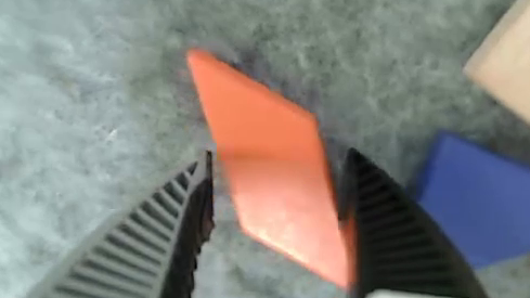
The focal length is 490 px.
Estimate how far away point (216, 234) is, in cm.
12.9
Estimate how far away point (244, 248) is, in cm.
12.9
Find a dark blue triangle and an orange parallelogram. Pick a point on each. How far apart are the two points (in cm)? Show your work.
Dark blue triangle: pixel (501, 209), depth ≈ 11.4 cm
Orange parallelogram: pixel (267, 140), depth ≈ 11.3 cm
Difference in the image plane ≈ 5.6 cm
Depth difference = 11.4 - 11.3 = 0.1 cm
Straight-line distance = √(difference in the image plane² + depth difference²) = √(5.6² + 0.1²) = 5.6 cm
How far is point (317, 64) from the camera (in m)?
0.12
